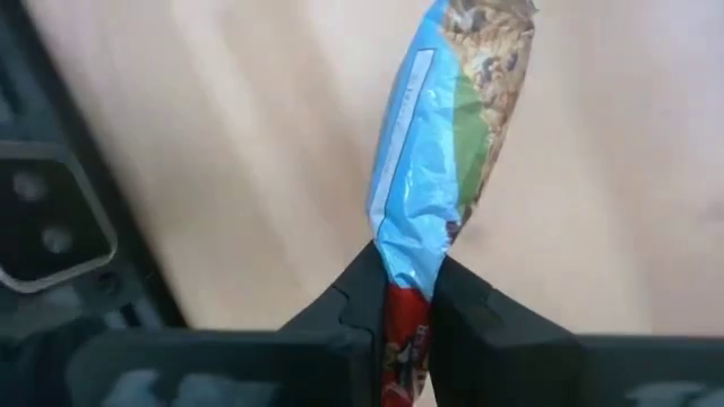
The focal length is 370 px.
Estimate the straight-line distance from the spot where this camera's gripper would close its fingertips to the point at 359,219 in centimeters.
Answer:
4.2

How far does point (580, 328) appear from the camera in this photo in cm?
15.9

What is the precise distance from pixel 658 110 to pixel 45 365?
0.867ft

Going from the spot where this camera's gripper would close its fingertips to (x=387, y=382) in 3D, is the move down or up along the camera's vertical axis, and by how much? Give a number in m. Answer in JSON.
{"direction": "down", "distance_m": 0.020}

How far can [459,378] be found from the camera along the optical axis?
2.73 inches

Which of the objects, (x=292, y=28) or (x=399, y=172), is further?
(x=292, y=28)

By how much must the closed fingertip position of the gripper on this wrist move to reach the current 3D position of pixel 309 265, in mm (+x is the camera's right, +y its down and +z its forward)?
(-31, 7, 36)

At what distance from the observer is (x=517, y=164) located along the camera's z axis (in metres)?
0.155

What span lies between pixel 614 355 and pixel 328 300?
46 millimetres

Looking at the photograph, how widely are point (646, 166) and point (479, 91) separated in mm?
136

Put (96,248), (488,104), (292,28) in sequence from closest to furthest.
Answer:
(488,104)
(96,248)
(292,28)

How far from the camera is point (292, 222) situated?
0.474ft

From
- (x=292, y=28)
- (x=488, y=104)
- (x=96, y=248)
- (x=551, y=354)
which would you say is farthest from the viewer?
(x=292, y=28)

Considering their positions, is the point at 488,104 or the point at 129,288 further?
the point at 129,288

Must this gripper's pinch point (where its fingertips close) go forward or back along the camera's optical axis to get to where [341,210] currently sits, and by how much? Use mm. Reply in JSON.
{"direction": "forward", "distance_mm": 38}

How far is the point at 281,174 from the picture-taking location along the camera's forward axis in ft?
0.472

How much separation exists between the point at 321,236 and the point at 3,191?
9.8 cm

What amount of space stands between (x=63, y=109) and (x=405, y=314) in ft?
0.467

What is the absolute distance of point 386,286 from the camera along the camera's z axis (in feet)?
0.260

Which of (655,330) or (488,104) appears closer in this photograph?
(488,104)

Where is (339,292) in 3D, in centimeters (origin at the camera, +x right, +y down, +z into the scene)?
(-0.4, 1.8, 7.2)

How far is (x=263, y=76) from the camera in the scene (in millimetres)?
143

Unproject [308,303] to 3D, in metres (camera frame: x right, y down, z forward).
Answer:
(-0.021, 0.041, 0.146)

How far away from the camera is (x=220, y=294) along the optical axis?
0.466ft

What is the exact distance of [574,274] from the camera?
0.158 meters

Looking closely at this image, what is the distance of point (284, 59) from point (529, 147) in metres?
0.109

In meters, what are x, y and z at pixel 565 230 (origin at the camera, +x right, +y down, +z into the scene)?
(0.089, 0.012, 0.158)
